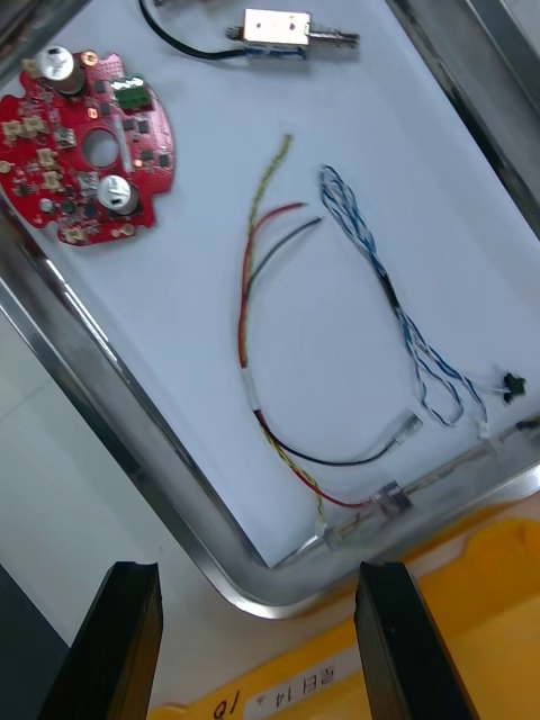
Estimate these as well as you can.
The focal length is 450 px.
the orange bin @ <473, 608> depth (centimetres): 19.8
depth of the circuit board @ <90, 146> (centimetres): 22.6
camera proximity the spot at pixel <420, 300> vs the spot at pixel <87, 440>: spot at pixel <420, 300>
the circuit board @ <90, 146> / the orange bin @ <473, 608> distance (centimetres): 28.8
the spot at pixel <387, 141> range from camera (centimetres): 21.3
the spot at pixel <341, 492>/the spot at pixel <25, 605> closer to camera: spot at pixel <341, 492>
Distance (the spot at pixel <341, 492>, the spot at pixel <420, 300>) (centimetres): 11.1
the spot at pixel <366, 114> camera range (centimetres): 21.2
